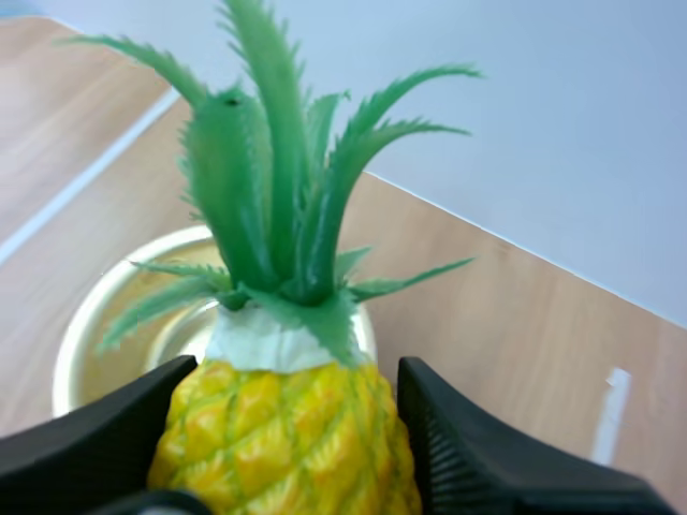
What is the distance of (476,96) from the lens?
252 millimetres

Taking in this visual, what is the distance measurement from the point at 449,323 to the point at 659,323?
0.17 meters

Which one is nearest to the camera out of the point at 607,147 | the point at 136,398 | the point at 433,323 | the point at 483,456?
the point at 483,456

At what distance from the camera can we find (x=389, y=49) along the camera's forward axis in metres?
0.26

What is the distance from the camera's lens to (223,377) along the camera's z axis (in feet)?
0.29

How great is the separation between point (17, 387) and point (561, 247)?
0.40m

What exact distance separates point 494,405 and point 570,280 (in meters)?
0.12

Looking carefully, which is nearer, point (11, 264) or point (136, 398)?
point (136, 398)

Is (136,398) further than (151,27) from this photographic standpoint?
No

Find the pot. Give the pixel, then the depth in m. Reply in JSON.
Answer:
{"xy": [93, 323], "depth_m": 0.225}

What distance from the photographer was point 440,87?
10.23 inches

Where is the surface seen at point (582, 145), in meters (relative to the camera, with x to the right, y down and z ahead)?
(0.137, -0.068, 0.241)

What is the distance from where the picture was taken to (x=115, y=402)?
0.285 feet

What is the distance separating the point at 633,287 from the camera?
0.31 m

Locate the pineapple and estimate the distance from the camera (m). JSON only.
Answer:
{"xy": [287, 440], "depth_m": 0.077}

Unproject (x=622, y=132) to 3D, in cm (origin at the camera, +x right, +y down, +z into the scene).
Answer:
(14.8, -7.0, 22.2)

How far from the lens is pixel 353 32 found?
26.0 centimetres

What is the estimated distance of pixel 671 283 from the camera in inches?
11.48

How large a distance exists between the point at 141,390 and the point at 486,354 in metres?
0.26
